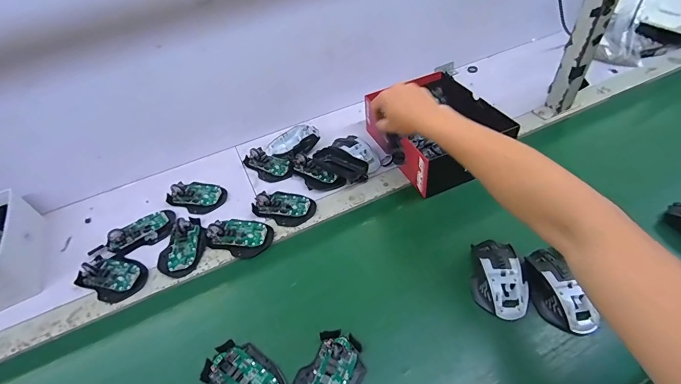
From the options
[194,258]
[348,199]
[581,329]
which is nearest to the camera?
[581,329]

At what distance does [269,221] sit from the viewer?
627 millimetres

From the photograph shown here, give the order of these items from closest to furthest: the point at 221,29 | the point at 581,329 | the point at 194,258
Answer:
the point at 581,329 → the point at 194,258 → the point at 221,29

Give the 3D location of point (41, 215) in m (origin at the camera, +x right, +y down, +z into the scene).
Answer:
(-0.577, 0.045, 0.676)

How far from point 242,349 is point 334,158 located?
37.1cm

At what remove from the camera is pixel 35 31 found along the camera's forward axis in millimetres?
576

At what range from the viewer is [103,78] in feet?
2.182

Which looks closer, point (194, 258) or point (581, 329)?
point (581, 329)

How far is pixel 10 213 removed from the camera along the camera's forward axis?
23.34 inches

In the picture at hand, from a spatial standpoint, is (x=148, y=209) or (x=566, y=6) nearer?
(x=148, y=209)

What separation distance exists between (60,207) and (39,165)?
3.62 inches

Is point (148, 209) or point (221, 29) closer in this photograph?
point (148, 209)

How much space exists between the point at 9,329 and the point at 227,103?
0.567 m

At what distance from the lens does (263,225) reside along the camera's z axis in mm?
604

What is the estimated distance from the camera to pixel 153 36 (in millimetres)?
716

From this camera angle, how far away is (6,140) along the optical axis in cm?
60.3

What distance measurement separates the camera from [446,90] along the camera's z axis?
74.2 cm

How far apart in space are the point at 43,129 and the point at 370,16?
2.299 feet

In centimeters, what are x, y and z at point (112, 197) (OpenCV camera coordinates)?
(-46.1, 1.1, 70.9)

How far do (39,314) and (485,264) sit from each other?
672mm

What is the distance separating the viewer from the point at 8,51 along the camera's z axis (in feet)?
1.830

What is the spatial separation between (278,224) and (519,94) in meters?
0.624

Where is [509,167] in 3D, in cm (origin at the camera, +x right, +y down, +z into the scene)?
(19.3, -2.8, 40.0)
